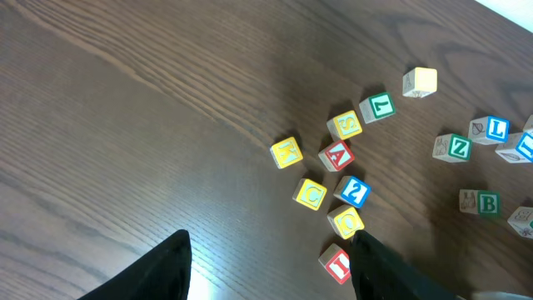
Is the yellowish cube at 345,127 too wide for a parallel gripper with a 8 cm stroke? Return a boolean.
Answer:
false
Tell me if the yellowish block at 345,219 is up or down from the yellow-faced block at 286,152 in this photo.
Answer:
down
Does the yellow-faced block at 286,152 span less than 7 cm in width? Return a boolean.
Answer:
true
Which way, up or down in the image, would the yellowish block at 345,219 have to slide to end up at the yellowish cube at 345,127?
Answer:
up
